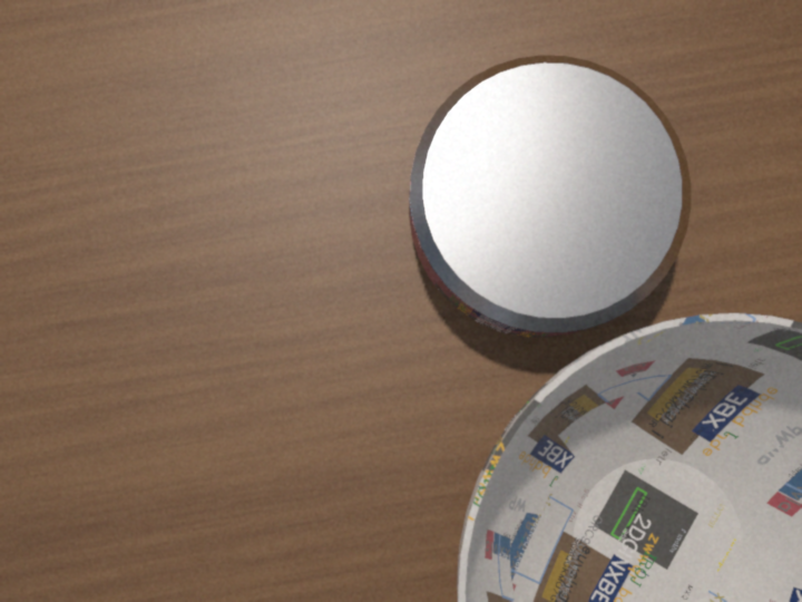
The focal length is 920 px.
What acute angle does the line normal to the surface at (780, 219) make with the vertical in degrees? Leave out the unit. 0
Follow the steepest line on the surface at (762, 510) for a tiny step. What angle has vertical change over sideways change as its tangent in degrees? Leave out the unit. 39
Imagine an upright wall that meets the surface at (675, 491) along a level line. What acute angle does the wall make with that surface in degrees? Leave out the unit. 90
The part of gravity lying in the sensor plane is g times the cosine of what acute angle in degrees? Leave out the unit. 85
